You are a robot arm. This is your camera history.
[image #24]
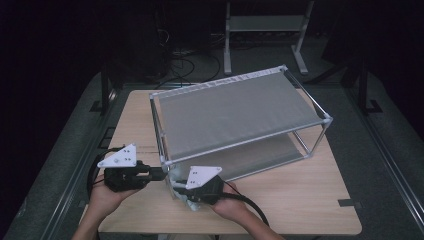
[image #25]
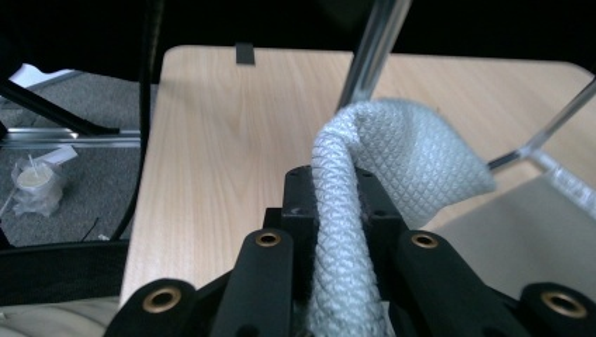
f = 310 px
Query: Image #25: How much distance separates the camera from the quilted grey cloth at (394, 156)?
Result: Its depth is about 3.7 inches.
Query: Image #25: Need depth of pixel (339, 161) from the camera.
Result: Pixel (339, 161) sits about 3.5 inches away.
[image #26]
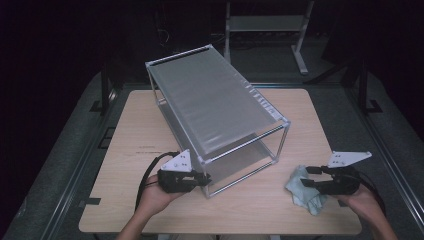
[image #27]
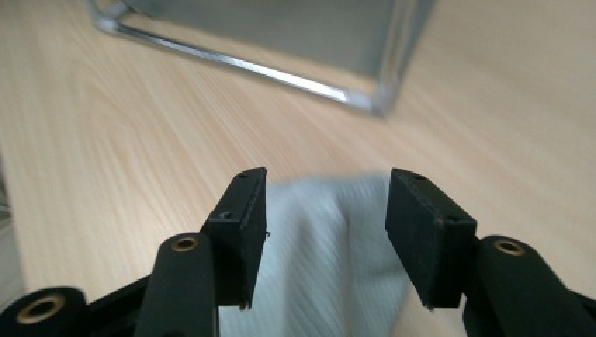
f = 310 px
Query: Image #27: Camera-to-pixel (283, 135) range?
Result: It's about 7.9 inches away.
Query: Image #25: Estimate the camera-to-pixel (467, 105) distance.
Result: 13.6 inches or so.
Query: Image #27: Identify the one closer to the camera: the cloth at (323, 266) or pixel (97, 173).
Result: The cloth at (323, 266) is the nearer one.
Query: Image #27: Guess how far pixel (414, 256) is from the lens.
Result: It's roughly 3.2 inches from the lens.
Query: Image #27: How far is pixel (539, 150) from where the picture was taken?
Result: It's about 7.1 inches away.
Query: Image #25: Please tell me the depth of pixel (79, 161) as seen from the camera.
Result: About 39.0 inches from the camera.
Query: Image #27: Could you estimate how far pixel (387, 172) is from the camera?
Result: Somewhere near 7.1 inches.
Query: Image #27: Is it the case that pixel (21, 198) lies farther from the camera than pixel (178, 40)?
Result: No.
